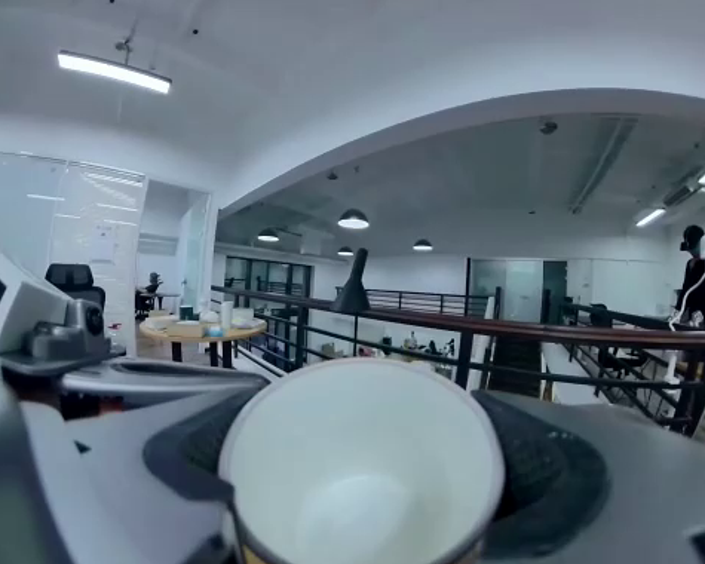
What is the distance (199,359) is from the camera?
104.30 inches

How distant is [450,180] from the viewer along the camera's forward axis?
413.4 centimetres

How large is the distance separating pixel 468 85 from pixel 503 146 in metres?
2.760

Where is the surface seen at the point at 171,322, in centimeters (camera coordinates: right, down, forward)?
(-114.1, 25.5, 119.3)

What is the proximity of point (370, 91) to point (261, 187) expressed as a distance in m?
1.527

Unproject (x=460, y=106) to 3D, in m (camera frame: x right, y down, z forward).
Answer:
(0.589, -0.979, 0.973)

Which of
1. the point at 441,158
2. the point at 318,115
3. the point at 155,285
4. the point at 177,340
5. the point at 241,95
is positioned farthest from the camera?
the point at 155,285

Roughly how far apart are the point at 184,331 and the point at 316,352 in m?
0.930

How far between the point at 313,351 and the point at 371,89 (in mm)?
2079

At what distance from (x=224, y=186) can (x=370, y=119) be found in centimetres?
268.0

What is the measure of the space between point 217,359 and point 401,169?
4212 mm

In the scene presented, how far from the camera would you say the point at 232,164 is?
3.063 m

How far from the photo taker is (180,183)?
2553mm

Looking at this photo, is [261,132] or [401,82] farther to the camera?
[261,132]

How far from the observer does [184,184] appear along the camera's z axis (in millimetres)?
2604

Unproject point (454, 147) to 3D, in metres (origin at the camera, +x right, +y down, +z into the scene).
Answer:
(1.648, -2.199, 3.125)

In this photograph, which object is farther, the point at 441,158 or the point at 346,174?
the point at 346,174

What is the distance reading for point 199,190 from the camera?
2.785 meters

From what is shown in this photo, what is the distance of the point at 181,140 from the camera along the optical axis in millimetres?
2437

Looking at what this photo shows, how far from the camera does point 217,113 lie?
260.3cm

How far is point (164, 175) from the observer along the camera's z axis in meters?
2.371

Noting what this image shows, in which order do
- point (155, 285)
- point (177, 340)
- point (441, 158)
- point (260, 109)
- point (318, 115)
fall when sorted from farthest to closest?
point (155, 285) > point (441, 158) > point (260, 109) > point (318, 115) > point (177, 340)

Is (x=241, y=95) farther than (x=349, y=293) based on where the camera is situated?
Yes
